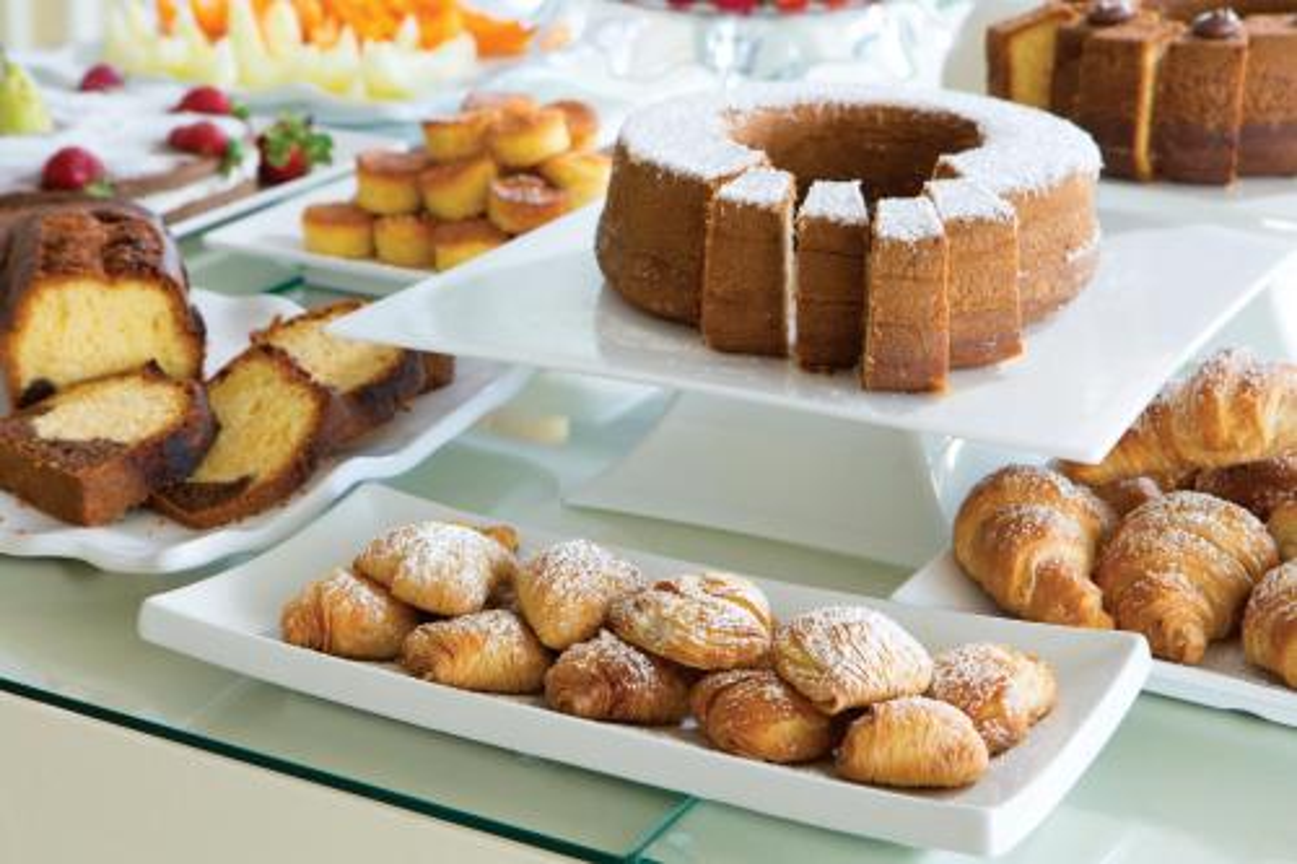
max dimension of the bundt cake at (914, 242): 0.8 feet
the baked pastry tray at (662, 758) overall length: 1.3 feet
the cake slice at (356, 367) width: 0.3 feet
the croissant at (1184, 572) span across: 0.2 feet
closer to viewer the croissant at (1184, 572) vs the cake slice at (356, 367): the croissant
